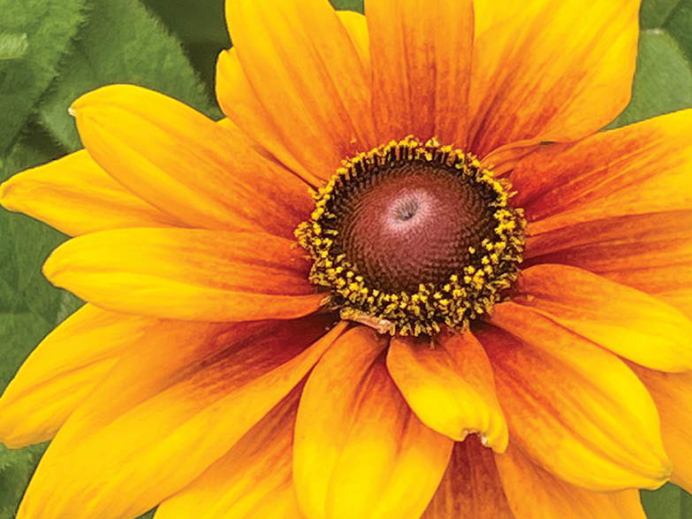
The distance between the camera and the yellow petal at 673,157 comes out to 0.22 m.
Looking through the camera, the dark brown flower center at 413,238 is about 0.23 m away.
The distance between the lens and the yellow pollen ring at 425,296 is 0.22 m.
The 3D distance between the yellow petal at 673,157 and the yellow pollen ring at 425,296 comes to 0.03 m.
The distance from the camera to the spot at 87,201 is 0.23 m.
